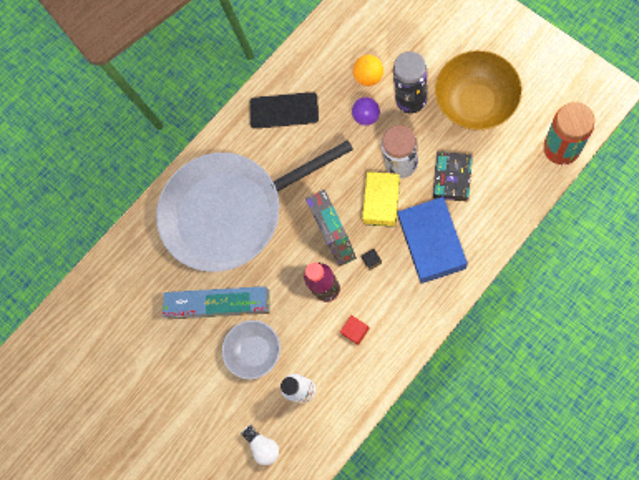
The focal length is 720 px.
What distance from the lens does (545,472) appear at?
6.479ft

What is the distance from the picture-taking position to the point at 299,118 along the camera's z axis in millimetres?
1475

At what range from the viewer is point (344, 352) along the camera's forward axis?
1.348 m

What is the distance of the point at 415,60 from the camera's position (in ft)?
4.332

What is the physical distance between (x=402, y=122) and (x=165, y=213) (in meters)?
0.504

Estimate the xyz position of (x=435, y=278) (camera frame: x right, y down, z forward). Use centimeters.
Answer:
(22.3, 7.1, 134.7)

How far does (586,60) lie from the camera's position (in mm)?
1426

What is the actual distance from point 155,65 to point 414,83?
1.396m

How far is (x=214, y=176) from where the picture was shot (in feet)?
4.832

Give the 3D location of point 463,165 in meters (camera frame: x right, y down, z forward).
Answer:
(0.284, -0.147, 1.378)

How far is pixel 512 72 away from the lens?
1.398 metres

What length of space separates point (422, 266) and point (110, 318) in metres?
0.612

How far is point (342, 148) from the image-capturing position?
1376 millimetres

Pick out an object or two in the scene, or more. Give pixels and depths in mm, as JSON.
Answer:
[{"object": "bowl", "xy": [251, 349], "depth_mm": 1372}, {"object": "box", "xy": [216, 303], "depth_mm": 1368}, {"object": "pan", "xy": [224, 208], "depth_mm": 1452}]
